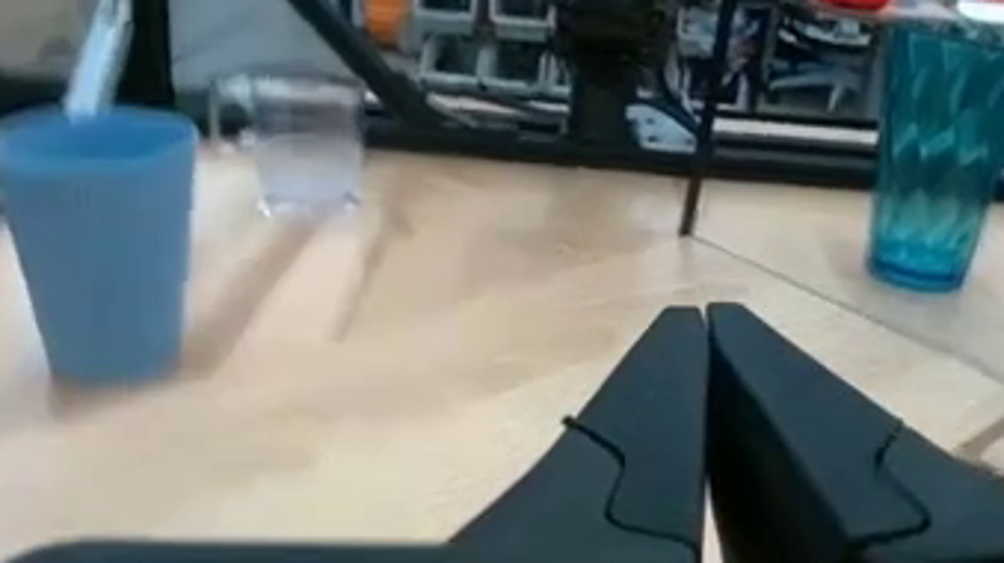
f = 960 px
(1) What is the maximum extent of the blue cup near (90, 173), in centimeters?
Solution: 11.9cm
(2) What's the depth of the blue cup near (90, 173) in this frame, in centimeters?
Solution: 37.4cm
